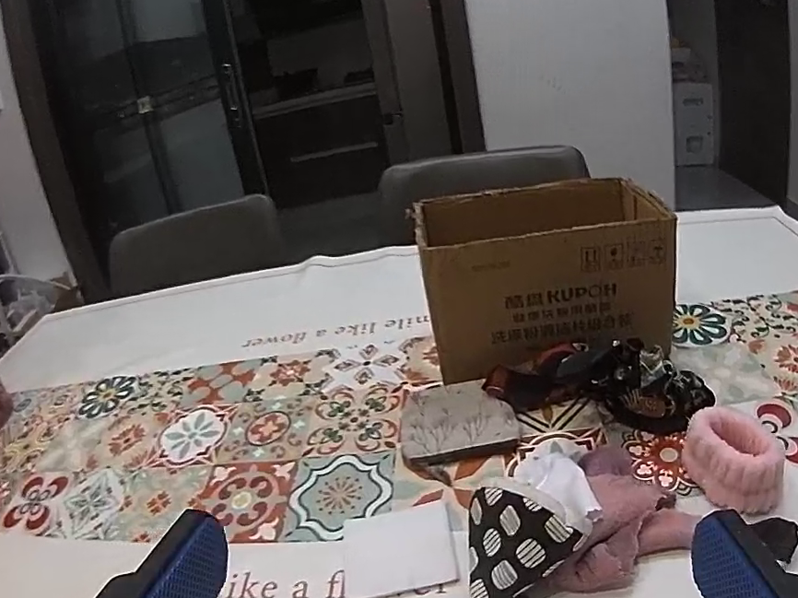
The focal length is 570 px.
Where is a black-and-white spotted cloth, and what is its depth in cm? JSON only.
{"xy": [523, 534], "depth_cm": 32.0}
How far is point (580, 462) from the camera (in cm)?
41.8
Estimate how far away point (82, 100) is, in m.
1.534
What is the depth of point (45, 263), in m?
1.720
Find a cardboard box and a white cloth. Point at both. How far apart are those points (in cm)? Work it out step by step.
Cardboard box: pixel (523, 269), depth ~ 47.9 cm
White cloth: pixel (396, 552), depth ~ 38.9 cm
Offset in the image plane ~ 23.7 cm
Depth offset = 47.9 - 38.9 = 9.0 cm
Total distance = sqrt(offset in the image plane**2 + depth offset**2) = sqrt(23.7**2 + 9.0**2) = 25.4 cm
